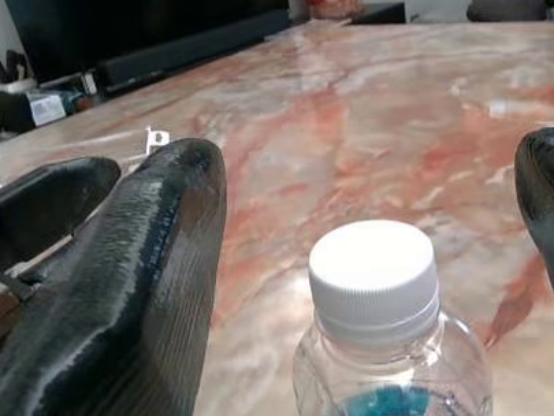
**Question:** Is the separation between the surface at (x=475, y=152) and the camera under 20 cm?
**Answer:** No.

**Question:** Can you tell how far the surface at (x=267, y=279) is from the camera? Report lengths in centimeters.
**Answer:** 37.5 cm from the camera.

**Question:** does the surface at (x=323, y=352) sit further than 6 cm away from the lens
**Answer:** Yes.

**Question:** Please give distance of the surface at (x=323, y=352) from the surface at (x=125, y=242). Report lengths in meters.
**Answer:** Around 0.091 m, point to point.

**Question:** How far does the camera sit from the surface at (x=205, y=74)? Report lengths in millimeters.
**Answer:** Looks like 974 mm.

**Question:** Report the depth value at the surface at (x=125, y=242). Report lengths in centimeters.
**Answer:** Approximately 6.5 cm.

